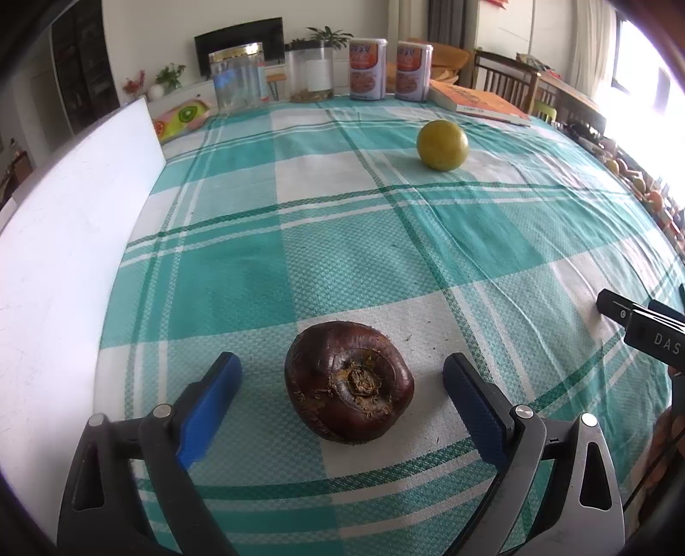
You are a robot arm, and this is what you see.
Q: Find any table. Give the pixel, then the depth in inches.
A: (342,239), 6.3 inches
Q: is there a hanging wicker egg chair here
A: no
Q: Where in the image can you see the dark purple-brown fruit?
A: (349,381)
